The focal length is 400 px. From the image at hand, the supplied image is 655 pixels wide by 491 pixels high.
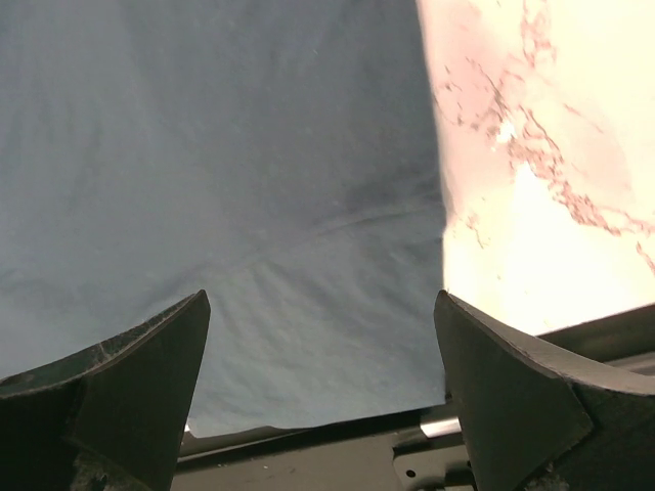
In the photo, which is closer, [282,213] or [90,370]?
[90,370]

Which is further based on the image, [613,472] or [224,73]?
[224,73]

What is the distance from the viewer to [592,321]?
20.3 centimetres

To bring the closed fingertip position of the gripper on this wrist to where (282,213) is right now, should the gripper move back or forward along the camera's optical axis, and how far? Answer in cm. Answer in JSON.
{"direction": "forward", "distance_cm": 8.8}

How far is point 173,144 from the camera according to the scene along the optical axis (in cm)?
24.5

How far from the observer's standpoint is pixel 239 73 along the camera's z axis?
219 millimetres

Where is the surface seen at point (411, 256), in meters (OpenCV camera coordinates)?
(0.048, 0.005, 0.221)

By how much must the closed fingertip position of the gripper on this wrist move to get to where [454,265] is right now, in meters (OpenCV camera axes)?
(0.072, -0.010, 0.067)

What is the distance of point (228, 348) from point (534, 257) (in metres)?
0.204

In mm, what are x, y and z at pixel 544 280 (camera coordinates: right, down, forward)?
(113, 18, 204)

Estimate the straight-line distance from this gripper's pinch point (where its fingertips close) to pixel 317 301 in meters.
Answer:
0.101

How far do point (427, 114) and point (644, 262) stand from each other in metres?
0.125

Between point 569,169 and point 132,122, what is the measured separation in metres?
0.247

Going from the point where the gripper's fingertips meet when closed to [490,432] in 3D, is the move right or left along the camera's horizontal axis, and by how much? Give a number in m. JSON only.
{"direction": "right", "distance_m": 0.044}

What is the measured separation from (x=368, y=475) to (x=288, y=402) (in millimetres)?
77

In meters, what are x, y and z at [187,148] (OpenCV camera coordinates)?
(-0.084, -0.060, 0.243)

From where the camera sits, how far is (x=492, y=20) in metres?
0.176

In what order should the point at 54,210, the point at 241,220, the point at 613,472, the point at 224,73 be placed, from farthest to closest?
the point at 54,210, the point at 241,220, the point at 224,73, the point at 613,472

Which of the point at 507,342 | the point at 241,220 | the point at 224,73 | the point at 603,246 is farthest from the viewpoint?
the point at 241,220

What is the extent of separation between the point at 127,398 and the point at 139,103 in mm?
209

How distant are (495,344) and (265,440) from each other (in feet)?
0.843

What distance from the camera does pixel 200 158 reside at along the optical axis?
243mm

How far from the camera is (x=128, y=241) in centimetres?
28.1

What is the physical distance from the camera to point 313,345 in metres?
0.260

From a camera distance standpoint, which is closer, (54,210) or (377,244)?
(377,244)

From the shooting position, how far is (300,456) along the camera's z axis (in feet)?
0.967

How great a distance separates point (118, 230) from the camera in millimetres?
281
